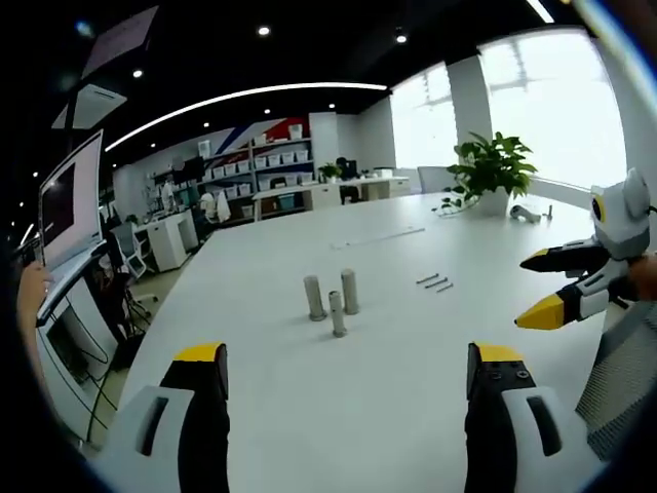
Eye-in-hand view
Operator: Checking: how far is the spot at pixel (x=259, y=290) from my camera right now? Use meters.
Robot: 0.396
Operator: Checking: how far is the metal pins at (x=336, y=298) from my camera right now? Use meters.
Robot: 0.252
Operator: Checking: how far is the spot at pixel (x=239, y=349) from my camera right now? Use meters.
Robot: 0.246
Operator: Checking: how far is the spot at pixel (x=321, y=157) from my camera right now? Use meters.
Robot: 5.103
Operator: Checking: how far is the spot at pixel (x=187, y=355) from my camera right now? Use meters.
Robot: 0.073
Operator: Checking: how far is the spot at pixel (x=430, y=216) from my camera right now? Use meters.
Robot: 0.803
